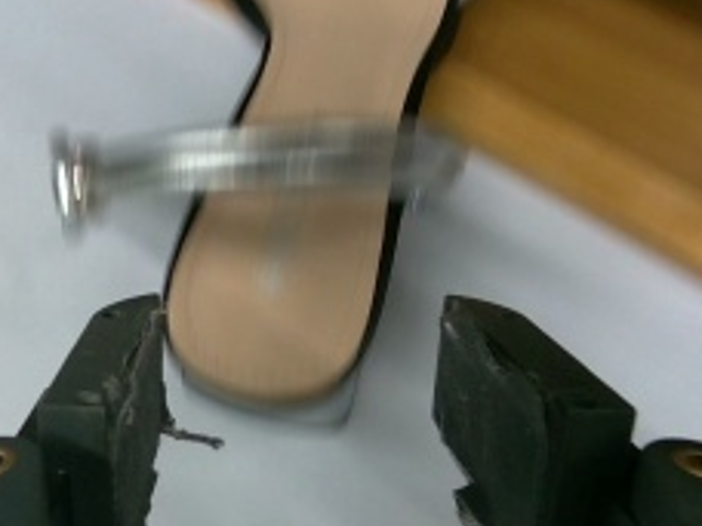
Comparing pixel (531, 509) with pixel (250, 352), the object at greater depth is pixel (250, 352).
The depth of pixel (509, 179) is 23.2 centimeters.
Looking at pixel (41, 339) and pixel (189, 29), the one further back is pixel (189, 29).
The distance of pixel (509, 179) from pixel (275, 361) is about 10.9 centimeters.
